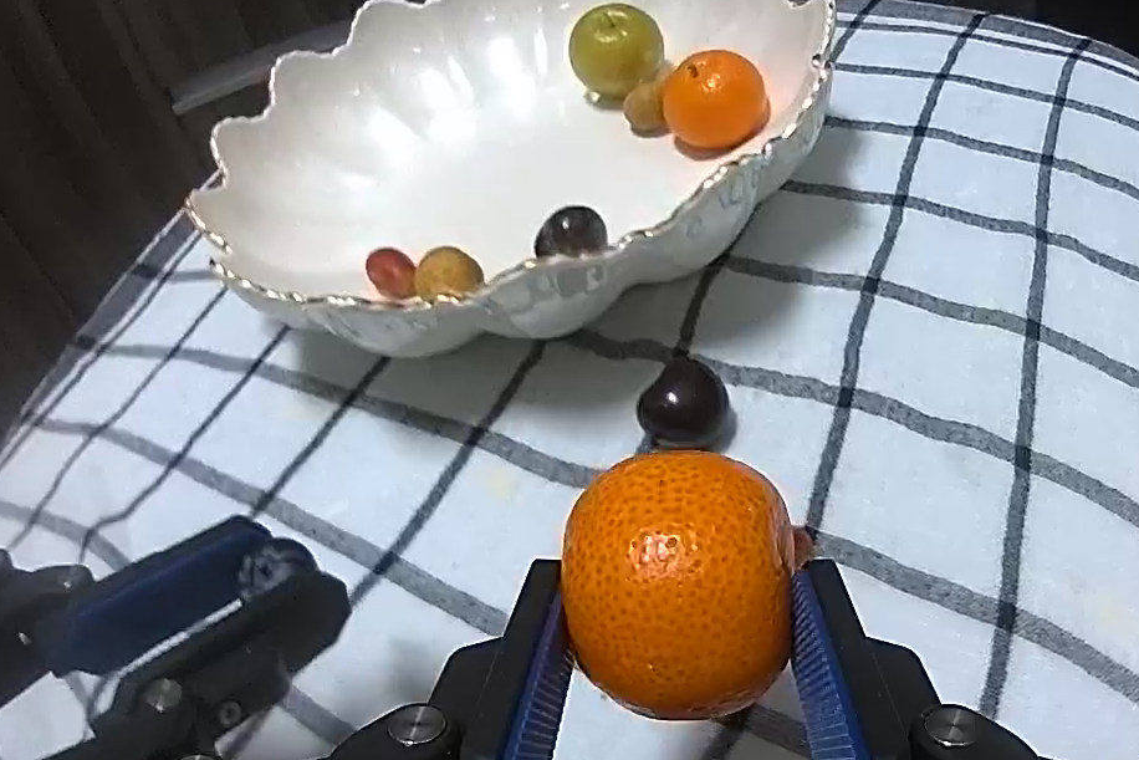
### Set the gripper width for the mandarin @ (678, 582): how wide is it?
Probably around 3.5 cm.

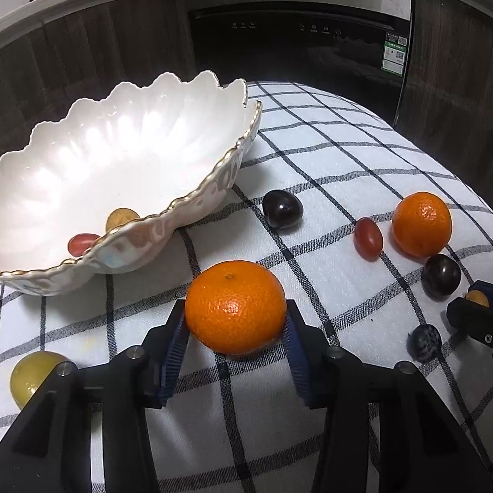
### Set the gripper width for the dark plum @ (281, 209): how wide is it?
Probably around 2.6 cm.

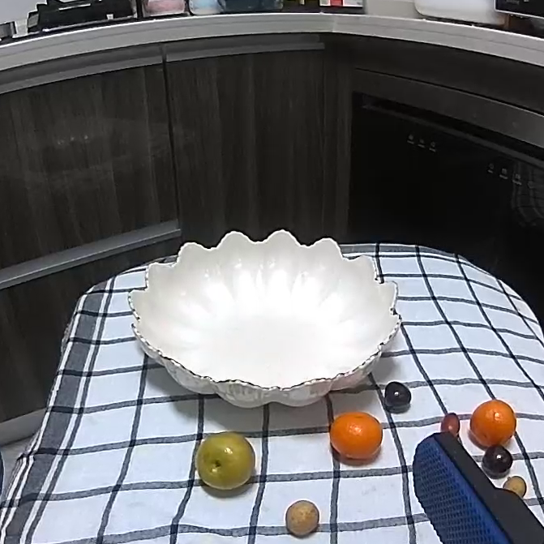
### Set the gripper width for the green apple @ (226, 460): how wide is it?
Probably around 4.8 cm.

